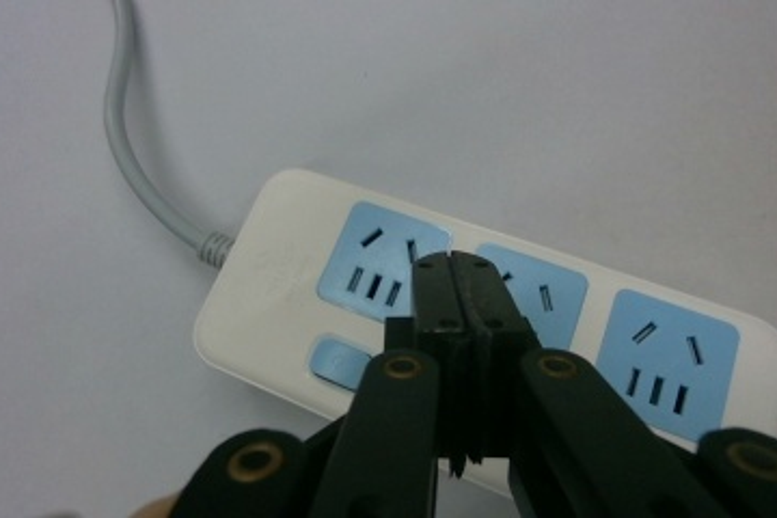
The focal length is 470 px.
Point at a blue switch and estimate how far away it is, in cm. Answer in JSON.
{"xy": [339, 359], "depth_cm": 13.8}
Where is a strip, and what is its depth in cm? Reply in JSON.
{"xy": [281, 283], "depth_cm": 14.8}
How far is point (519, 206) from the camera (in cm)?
17.9
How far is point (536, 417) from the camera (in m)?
0.065
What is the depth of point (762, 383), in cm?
12.6
